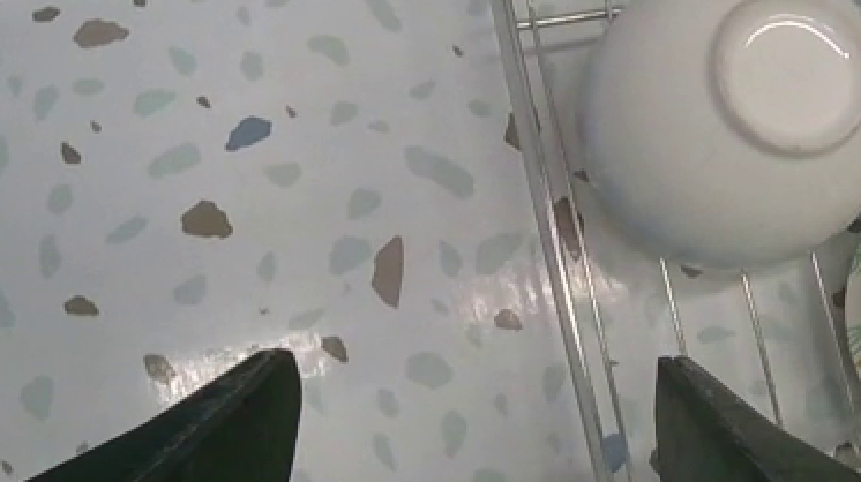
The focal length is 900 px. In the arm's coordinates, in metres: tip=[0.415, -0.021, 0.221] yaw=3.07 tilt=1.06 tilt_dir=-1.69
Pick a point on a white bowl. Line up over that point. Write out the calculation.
White bowl: at (737, 109)
Spot straight below the gripper: (451, 405)
Gap right in the image ≈ 0.087 m
Gap up in the image ≈ 0.089 m
Image right, in the arm's axes = (cos(yaw), sin(yaw)) = (cos(3.07), sin(3.07)) = (-0.997, 0.072)
Image up, in the arm's axes = (-sin(yaw), cos(yaw)) = (-0.072, -0.997)
Move = gap right × image right + gap up × image up = 0.087 × (-0.997, 0.072) + 0.089 × (-0.072, -0.997) = (-0.093, -0.082) m
Goal = tip + move = (0.415, -0.021) + (-0.093, -0.082) = (0.322, -0.103) m
Distance to move = √((-0.093)² + (-0.082)²) = 0.124 m
Lined up before moving (within 0.02 m)? 0.124 ≥ 0.02, so no
